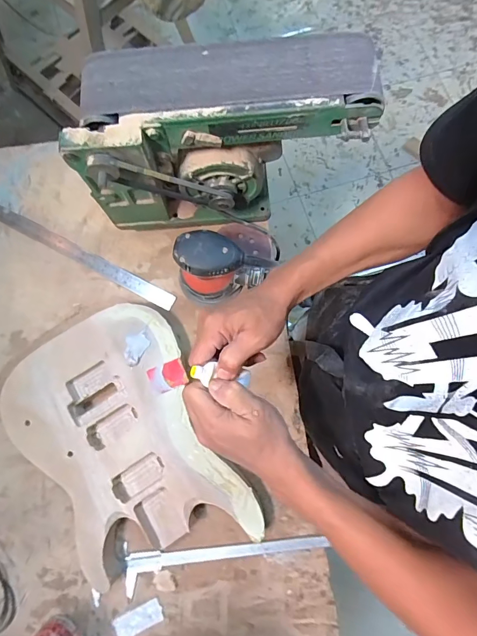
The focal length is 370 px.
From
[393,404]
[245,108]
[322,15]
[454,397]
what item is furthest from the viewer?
[322,15]

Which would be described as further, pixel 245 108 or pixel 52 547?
pixel 52 547

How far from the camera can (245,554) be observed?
61.5cm

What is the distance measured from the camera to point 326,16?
1.669 m

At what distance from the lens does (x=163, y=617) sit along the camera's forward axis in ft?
2.002

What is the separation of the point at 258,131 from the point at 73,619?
77.8cm

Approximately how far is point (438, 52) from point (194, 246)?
189.8 cm

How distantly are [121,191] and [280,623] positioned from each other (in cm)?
71.5

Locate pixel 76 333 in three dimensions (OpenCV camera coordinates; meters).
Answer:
(-0.276, 0.023, 0.635)

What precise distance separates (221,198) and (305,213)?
0.955 metres

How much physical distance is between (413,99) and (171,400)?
5.667 feet

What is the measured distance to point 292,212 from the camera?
146.0 cm

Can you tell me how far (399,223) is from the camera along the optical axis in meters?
0.405

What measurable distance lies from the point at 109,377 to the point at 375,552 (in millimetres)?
457

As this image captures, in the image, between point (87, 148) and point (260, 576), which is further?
point (260, 576)

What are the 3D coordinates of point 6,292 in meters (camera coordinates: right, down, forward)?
(-0.437, -0.050, 0.700)

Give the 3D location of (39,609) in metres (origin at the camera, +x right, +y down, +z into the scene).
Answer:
(-0.309, 0.450, 0.616)

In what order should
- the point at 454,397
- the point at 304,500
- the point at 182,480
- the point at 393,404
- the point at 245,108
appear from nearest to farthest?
the point at 454,397 → the point at 393,404 → the point at 304,500 → the point at 245,108 → the point at 182,480

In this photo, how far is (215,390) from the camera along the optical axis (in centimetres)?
37.1

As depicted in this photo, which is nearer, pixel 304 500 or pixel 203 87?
pixel 304 500

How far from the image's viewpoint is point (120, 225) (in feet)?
2.284

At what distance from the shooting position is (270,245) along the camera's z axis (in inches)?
27.73

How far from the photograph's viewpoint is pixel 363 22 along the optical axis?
167.8cm
